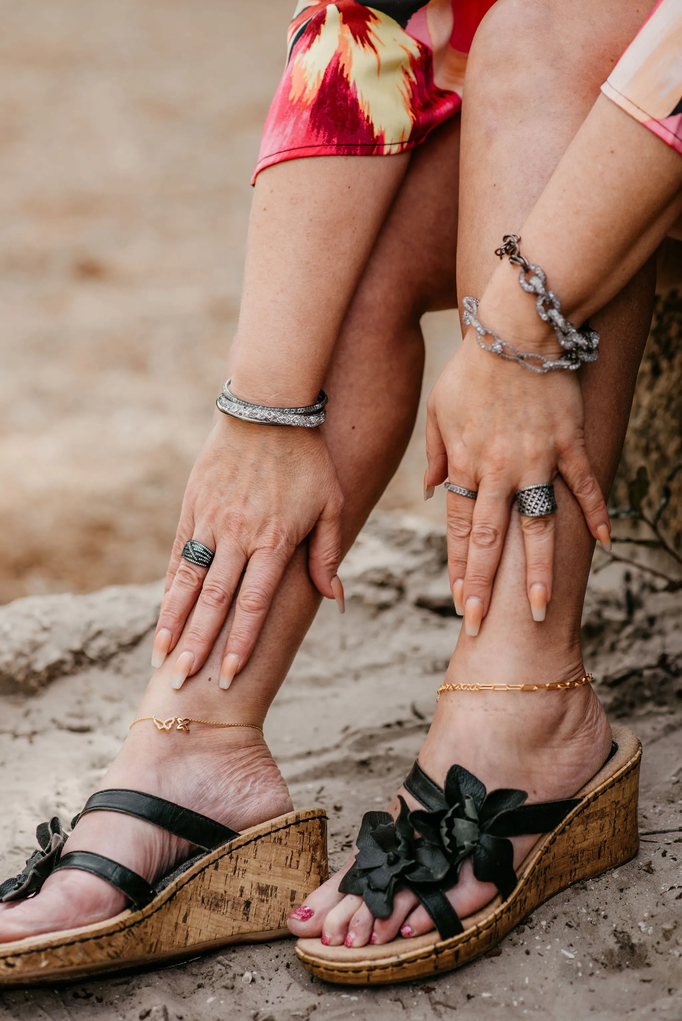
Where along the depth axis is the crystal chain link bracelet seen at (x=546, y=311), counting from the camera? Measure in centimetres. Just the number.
81.8

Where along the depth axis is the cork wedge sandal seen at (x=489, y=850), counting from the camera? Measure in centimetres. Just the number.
81.4

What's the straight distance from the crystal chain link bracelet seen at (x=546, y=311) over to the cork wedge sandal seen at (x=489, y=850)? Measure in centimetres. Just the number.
31.8

